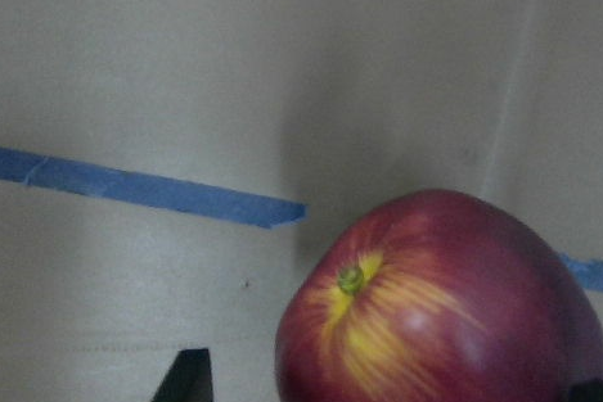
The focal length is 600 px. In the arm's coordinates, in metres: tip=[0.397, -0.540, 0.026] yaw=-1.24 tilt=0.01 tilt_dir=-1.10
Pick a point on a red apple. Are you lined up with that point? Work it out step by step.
Red apple: at (440, 333)
Going straight down, the gripper lands at: (388, 358)
Error right in the image ≈ 0.008 m
Error up in the image ≈ 0.024 m
Image right, in the arm's axes = (cos(yaw), sin(yaw)) = (cos(-1.24), sin(-1.24)) = (0.325, -0.946)
Image up, in the arm's axes = (-sin(yaw), cos(yaw)) = (0.946, 0.325)
Move = error right · image right + error up · image up = 0.008 · (0.325, -0.946) + 0.024 · (0.946, 0.325) = (0.025, 0.000) m
Goal = tip + move = (0.397, -0.540) + (0.025, 0.000) = (0.422, -0.540) m
Distance to move = √(0.025² + 0.000²) = 0.025 m
Lined up (within 0.02 m)? 0.025 ≥ 0.02, so no
